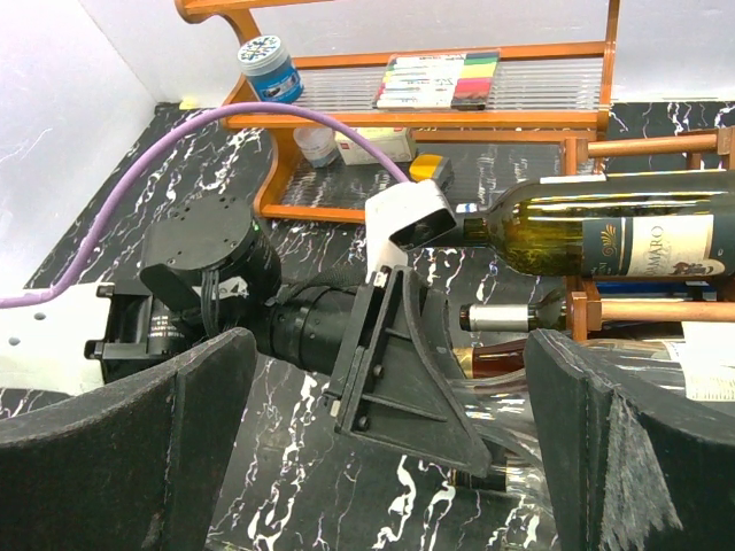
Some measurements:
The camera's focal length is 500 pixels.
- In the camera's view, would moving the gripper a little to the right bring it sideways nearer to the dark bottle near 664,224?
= yes
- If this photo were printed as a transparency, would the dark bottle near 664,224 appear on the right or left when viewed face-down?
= left
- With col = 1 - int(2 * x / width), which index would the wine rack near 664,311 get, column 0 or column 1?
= column 0
